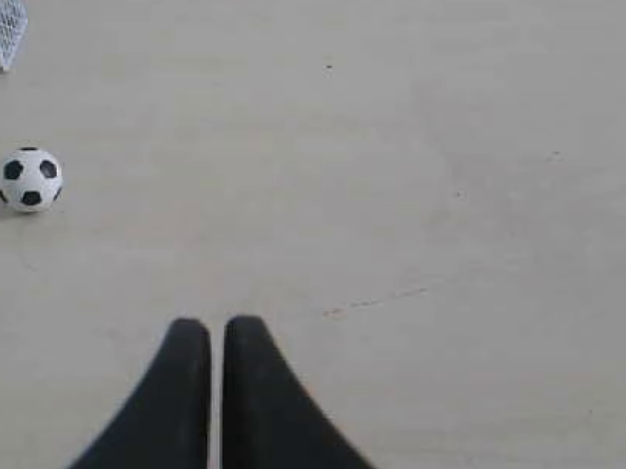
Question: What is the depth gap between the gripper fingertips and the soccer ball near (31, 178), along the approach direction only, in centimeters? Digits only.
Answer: 27.3

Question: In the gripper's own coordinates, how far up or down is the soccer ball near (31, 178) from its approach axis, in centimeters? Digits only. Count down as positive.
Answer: 7.2

